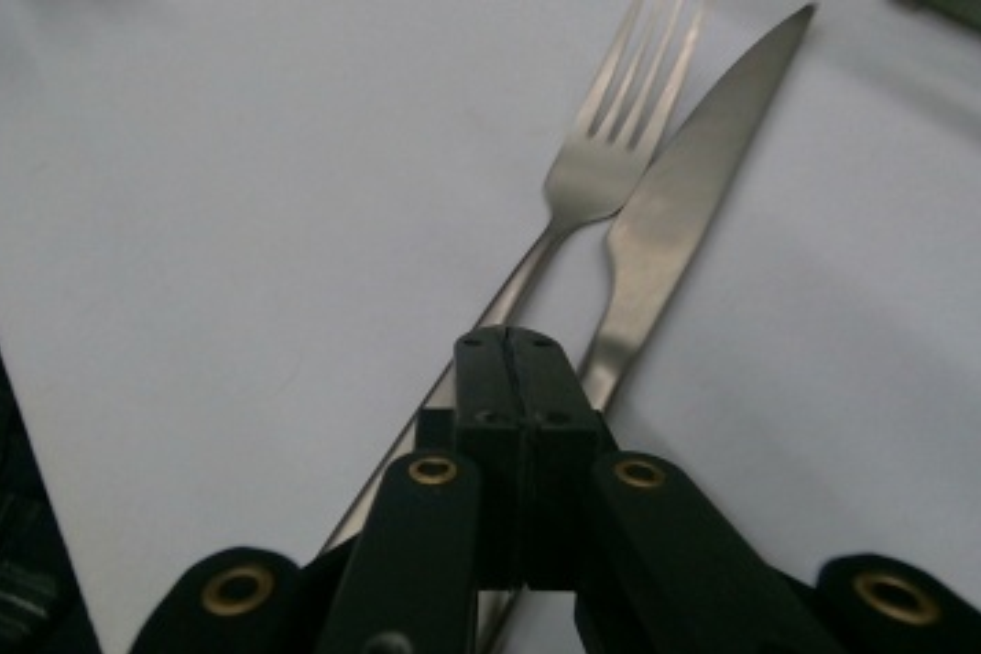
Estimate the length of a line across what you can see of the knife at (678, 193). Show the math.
Actual size ~ 1.9 cm
Endpoints: (647, 176), (715, 213)
Apparent size = sqrt((715 - 647)**2 + (213 - 176)**2) = 77 px
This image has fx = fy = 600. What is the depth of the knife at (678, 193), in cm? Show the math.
Depth = focal length * actual size / apparent size = 600 * 1.9 / 77 = 14.8 cm
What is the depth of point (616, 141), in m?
0.16
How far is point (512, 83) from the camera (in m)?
0.18
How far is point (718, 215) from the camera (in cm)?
14.7
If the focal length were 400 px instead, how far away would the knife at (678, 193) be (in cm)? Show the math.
Depth = focal length * actual size / apparent size = 400 * 1.9 / 77 = 9.9 cm
